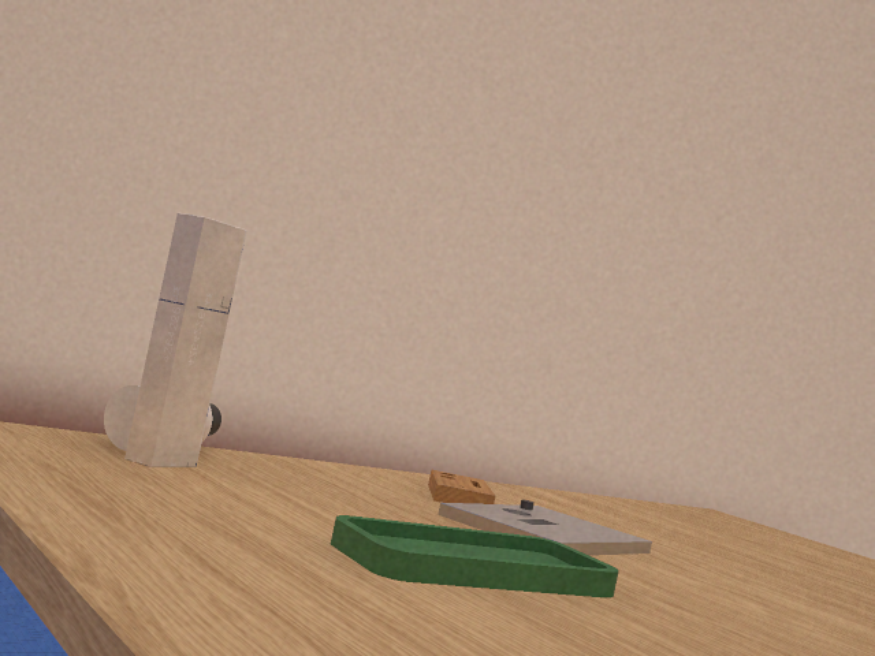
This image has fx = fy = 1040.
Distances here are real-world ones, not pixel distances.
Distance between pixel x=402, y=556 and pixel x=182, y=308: 307 mm
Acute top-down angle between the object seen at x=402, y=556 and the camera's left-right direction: 29 deg
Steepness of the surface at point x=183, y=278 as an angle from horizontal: 89 deg
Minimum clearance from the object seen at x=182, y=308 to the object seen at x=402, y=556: 202 mm
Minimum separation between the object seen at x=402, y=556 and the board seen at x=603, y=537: 39 mm
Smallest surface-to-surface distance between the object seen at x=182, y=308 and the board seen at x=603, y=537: 199 mm
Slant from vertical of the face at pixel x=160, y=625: 90 deg
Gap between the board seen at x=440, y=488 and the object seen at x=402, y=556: 191 mm
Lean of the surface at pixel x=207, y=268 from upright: 0 deg
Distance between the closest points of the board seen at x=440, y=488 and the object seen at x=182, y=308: 215 mm
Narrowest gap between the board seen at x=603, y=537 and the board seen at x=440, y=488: 12 mm
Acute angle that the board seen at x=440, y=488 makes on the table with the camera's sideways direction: 87 deg
